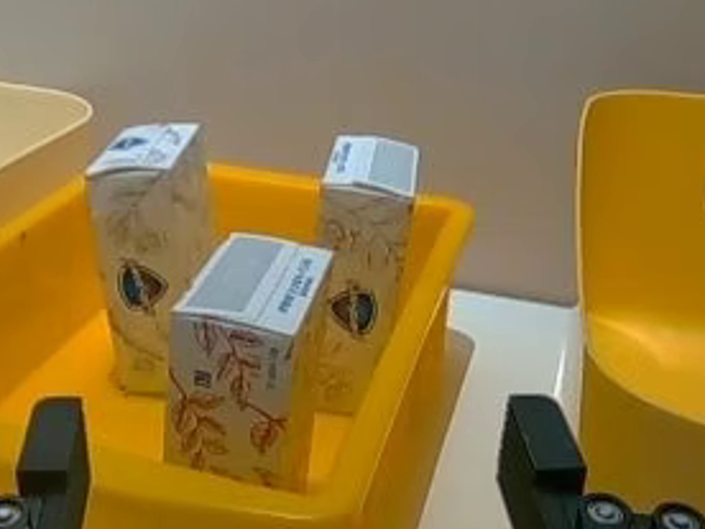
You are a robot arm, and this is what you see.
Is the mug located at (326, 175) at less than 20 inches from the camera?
The camera can't see the mug from here.
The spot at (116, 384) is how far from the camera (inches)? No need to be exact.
About 16 inches.
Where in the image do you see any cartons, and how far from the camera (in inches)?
(243, 356), 11 inches
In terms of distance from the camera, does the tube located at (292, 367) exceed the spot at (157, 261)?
I don't see a tube.
